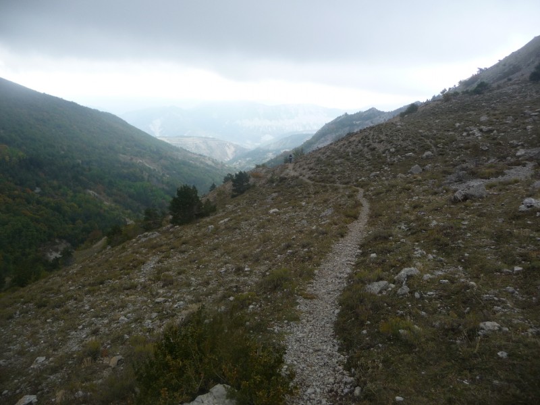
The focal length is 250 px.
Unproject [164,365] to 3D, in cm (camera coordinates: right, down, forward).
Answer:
(-259, 399, 624)

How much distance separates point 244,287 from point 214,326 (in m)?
5.36

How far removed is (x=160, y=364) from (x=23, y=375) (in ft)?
24.1

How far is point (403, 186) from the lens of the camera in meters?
24.8

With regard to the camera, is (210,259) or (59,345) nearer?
(59,345)

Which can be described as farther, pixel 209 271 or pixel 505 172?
pixel 505 172

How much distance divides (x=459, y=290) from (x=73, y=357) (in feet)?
46.7

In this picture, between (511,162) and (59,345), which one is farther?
(511,162)

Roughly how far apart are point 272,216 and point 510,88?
173 feet

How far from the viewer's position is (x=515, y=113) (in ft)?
112

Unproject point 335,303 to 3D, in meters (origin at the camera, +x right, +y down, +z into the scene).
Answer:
(2.71, 4.14, 10.45)

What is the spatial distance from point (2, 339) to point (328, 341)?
51.1ft

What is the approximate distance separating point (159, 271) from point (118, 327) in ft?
20.0

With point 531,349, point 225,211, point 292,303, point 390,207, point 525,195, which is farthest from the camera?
point 225,211

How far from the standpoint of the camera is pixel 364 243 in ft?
50.3

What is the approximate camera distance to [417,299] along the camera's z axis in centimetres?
871

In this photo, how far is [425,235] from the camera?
43.7 ft

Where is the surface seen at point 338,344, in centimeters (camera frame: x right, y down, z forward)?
(219, 453, 812)

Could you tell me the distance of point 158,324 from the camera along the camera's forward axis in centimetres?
1114

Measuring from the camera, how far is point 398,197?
22328 mm

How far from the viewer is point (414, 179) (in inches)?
1024

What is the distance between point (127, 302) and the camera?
13750 millimetres

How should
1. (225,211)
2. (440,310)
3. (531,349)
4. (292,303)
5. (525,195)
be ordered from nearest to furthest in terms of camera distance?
(531,349)
(440,310)
(292,303)
(525,195)
(225,211)
